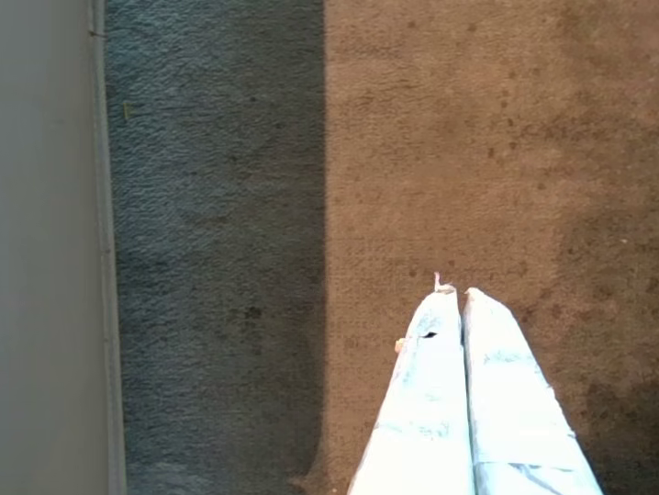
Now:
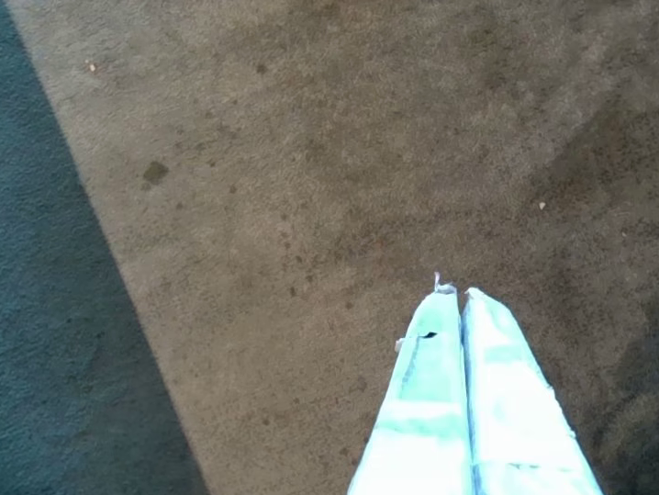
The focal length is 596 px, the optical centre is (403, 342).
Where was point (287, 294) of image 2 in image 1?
[484, 153]
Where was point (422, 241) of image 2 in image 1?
[637, 150]
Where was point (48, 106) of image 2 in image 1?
out of view
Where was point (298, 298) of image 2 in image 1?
[494, 160]
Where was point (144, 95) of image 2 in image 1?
out of view
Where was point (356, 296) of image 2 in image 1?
[552, 180]
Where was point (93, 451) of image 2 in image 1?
[224, 241]
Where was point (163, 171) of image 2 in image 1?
out of view
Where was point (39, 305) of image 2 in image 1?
[229, 72]
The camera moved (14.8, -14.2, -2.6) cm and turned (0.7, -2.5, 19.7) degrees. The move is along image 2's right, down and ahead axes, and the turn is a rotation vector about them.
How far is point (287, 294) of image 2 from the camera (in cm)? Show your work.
In image 1: (484, 153)
Lens distortion: small
Without the rotation = (484, 153) rotated by (-0.7, 2.5, -19.7) degrees = (442, 139)
Disparity in x = 442 − 287 = 155 px
Pixels from centre = 442 − 403 = 39 px
Depth = (focal length × move right − pixels from centre × move ahead) / disparity = (596 × 14.8 − 39 × (-2.6)) / 155 = (8820.8 − (-101.4)) / 155 = 8922.2 / 155 = 57.6 cm
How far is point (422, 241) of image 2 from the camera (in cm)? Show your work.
In image 1: (637, 150)
Lens distortion: small
Without the rotation = (637, 150) rotated by (-0.7, 2.5, -19.7) degrees = (587, 82)
Disparity in x = 587 − 422 = 165 px
Pixels from centre = 587 − 403 = 184 px
Depth = (focal length × move right − pixels from centre × move ahead) / disparity = (596 × 14.8 − 184 × (-2.6)) / 165 = (8820.8 − (-478.4)) / 165 = 9299.2 / 165 = 56.4 cm
